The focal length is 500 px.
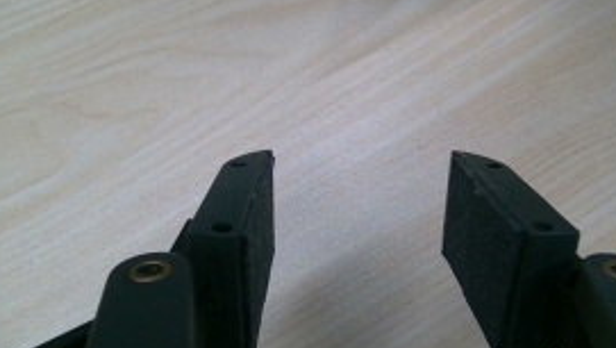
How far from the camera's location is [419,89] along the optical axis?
0.499 feet

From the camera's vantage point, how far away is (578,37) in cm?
15.8

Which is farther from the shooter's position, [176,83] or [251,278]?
[176,83]

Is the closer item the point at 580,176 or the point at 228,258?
the point at 228,258

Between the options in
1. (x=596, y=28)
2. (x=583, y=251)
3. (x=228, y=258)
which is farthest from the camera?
(x=596, y=28)

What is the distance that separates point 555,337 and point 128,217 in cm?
11.0

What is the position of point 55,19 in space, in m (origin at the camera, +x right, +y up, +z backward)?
(-0.087, 0.053, -0.177)

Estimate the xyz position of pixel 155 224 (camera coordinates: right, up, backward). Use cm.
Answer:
(-4.2, -1.4, -13.7)

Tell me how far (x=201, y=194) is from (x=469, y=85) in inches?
3.44

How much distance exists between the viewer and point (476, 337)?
117 mm

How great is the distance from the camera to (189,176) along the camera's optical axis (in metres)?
0.144

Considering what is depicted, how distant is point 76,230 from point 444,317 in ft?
0.333

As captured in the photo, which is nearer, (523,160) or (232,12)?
(523,160)

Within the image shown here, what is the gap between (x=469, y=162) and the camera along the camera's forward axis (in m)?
0.099

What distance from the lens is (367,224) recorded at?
133mm

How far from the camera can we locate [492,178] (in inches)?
3.59

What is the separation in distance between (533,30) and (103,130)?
0.460ft

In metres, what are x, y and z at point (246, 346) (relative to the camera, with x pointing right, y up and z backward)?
(-0.010, -0.029, -0.082)

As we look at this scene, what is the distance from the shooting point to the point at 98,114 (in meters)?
0.156

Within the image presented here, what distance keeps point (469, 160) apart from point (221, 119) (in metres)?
0.080

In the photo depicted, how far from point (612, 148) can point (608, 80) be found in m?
0.025

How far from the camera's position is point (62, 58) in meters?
0.168

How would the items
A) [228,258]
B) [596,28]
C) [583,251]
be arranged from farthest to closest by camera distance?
[596,28] > [583,251] > [228,258]
